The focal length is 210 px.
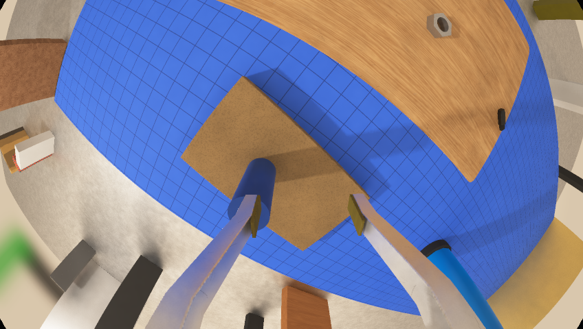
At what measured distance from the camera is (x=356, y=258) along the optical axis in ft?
1.05

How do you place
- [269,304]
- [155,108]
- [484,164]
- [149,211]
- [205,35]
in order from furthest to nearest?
[269,304], [149,211], [484,164], [155,108], [205,35]

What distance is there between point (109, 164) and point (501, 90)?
1798 mm

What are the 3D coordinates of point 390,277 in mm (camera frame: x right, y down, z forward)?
(209, 239, 350)

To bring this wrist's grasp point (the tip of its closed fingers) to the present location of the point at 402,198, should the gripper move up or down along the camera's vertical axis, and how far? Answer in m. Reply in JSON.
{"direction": "down", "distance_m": 0.024}

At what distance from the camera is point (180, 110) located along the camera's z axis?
22.7 centimetres

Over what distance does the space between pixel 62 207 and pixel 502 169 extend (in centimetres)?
306.3

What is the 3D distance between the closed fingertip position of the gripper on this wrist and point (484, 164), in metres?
0.36

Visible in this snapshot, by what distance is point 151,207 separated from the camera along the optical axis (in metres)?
1.11

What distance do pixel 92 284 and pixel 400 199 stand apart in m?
2.89

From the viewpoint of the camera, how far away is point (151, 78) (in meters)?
0.21

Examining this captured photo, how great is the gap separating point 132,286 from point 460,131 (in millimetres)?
1940

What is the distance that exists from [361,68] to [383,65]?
3.0 cm

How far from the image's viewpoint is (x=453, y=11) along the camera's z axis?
17.0 centimetres

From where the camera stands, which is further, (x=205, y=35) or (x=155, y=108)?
(x=155, y=108)

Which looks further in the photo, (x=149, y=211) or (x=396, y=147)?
(x=149, y=211)

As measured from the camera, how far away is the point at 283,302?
1.25m

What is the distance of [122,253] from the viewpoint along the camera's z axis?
132.1 cm

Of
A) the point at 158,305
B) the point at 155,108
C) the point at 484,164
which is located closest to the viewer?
the point at 158,305

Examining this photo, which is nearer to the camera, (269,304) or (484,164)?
(484,164)

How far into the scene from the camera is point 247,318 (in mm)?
1502

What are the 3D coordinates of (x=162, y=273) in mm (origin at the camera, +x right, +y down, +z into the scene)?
(-1137, 967, 1380)

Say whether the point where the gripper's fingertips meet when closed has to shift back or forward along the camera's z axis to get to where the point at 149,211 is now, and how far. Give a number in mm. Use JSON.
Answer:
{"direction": "forward", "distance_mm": 989}

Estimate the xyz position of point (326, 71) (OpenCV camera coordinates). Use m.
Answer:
(0.039, -0.105, 0.214)

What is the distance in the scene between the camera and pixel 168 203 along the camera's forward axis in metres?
0.28

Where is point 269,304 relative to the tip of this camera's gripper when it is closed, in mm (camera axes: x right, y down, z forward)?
(-198, 1197, 1352)

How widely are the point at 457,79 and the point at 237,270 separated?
154.8 cm
